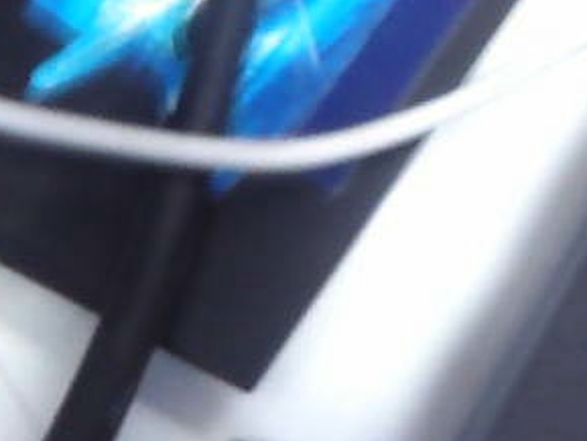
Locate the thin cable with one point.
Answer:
(198,149)

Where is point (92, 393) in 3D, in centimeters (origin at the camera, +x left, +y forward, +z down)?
(2.6, 11.9, 2.2)

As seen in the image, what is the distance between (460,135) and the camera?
0.14 metres

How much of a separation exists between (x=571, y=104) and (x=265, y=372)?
0.194 ft

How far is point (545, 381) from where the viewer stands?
11.0 centimetres

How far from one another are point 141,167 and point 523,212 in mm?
54

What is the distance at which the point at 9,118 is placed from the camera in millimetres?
134

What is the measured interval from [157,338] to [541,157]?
0.197 feet

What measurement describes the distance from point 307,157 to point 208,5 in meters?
0.03

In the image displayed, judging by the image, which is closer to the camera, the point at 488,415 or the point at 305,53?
the point at 488,415

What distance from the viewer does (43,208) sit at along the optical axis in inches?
5.21

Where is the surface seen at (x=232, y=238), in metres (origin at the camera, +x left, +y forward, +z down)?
(0.008, 0.128, 0.003)

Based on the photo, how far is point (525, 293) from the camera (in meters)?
0.13

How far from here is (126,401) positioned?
4.74 inches

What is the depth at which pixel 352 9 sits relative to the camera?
0.14 metres

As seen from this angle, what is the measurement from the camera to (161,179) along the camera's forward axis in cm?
12.8

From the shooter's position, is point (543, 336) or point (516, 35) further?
point (516, 35)
